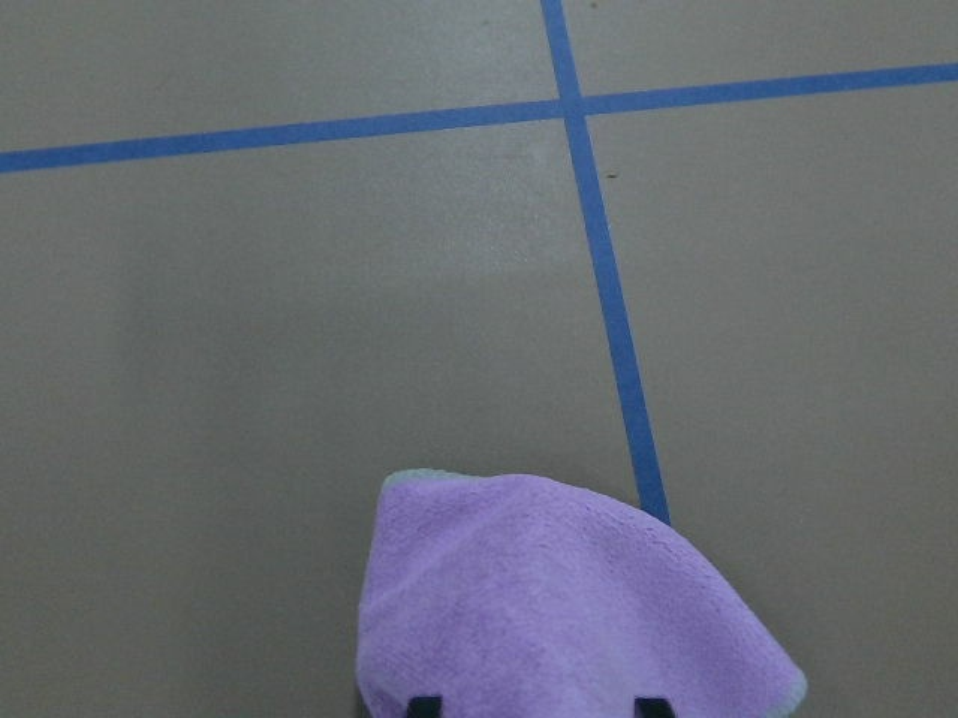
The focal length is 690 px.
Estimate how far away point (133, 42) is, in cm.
31.9
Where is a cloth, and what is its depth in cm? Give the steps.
Pixel: (562, 608)
Edges: (361, 593), (737, 593)
Size in pixels = 737 - 361 = 376 px
Physical size ≈ 12.3 cm
Depth = focal length * physical size / size in pixels = 690 * 12.3 / 376 = 22.6 cm
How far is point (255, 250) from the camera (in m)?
0.29
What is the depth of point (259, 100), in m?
0.31
